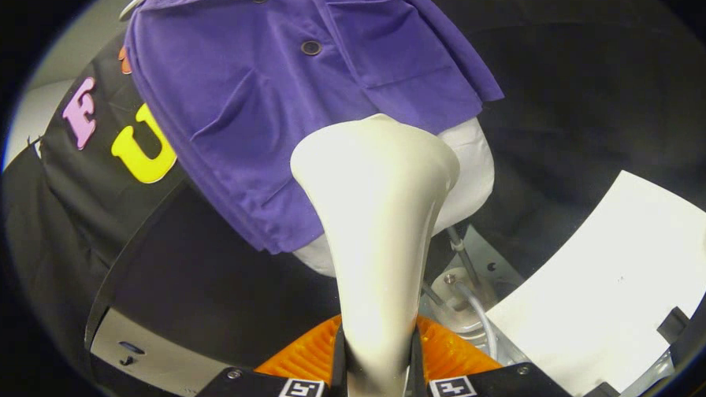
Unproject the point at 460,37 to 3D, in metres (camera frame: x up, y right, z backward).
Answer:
(0.223, 0.122, -0.231)

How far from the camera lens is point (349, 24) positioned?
216 mm

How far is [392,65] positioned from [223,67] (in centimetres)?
19.7

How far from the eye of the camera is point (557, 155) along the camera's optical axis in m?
0.609

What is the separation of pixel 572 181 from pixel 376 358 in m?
0.863

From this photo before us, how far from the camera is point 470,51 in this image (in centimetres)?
24.0

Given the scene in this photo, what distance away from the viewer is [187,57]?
22.5cm

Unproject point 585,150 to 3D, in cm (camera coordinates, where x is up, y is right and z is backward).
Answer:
(16.9, 65.2, -50.1)

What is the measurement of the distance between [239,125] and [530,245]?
3.125ft

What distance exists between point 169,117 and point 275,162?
0.171 m

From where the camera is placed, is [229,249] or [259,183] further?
[229,249]

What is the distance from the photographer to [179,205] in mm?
337

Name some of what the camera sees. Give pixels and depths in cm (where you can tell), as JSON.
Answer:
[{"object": "white padded form", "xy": [470, 172], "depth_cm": 30.5}, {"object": "purple short-sleeved shirt", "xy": [289, 78], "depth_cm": 24.6}, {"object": "white board", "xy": [612, 283]}, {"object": "grey panel", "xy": [147, 361]}, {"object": "cream garment steamer", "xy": [376, 228], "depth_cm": 11.4}]

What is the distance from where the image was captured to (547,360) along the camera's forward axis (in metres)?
0.234

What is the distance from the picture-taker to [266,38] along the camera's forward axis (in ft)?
0.752

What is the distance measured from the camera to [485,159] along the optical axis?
30.4 cm

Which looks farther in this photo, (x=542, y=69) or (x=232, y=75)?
(x=542, y=69)

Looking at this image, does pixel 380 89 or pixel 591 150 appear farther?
pixel 591 150
